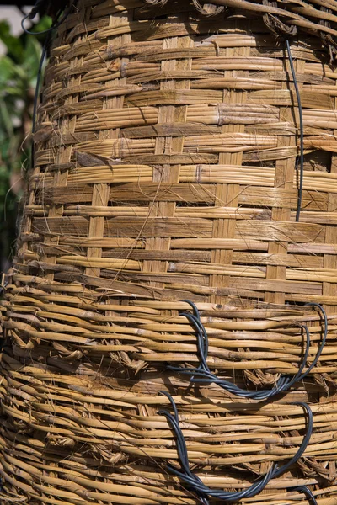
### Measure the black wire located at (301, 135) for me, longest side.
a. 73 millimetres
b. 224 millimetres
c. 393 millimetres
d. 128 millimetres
b

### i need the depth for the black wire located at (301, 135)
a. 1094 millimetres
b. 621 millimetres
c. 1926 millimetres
a

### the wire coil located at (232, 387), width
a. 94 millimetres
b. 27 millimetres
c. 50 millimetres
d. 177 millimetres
d

